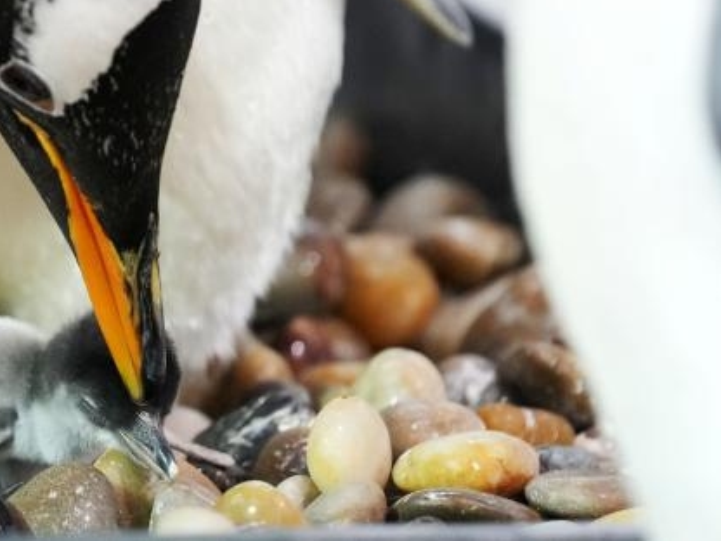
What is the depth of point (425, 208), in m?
1.962
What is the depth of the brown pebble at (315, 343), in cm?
188.8
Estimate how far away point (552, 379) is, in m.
1.791
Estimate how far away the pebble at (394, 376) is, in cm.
181.0
